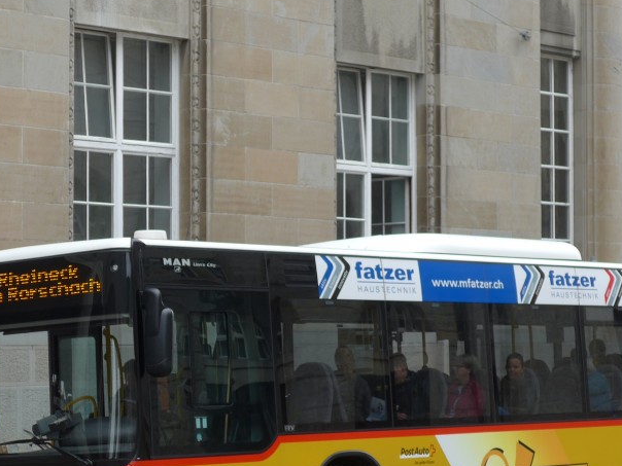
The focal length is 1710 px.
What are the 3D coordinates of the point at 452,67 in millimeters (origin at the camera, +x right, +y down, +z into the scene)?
(1991, -2331, 24023)

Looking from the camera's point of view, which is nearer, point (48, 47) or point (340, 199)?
point (48, 47)

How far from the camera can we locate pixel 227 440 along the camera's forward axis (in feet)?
42.0

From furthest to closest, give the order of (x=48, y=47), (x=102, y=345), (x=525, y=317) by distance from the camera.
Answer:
(x=48, y=47) → (x=525, y=317) → (x=102, y=345)

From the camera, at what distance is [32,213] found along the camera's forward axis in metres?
18.9

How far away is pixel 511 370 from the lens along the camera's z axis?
49.9ft

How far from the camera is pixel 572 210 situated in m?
26.7

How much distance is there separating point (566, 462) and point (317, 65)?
8.12m

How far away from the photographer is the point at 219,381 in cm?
1284

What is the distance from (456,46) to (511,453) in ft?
33.1

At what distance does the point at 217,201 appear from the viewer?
20780mm

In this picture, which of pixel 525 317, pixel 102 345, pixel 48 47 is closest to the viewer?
pixel 102 345

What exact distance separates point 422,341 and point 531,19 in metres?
11.9

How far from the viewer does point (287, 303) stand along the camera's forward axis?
13462 millimetres

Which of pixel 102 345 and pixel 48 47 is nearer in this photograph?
pixel 102 345

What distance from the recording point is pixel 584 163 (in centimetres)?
2666

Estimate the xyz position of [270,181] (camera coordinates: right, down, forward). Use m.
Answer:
(-0.51, -0.64, 21.43)

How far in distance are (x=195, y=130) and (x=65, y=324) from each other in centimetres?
852

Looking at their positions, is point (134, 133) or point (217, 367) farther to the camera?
point (134, 133)

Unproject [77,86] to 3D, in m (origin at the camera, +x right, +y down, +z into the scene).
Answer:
(-2.69, -1.69, 19.82)

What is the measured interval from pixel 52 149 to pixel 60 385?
719cm

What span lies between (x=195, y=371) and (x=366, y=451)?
1.88m

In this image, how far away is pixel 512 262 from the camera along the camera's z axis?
15467mm
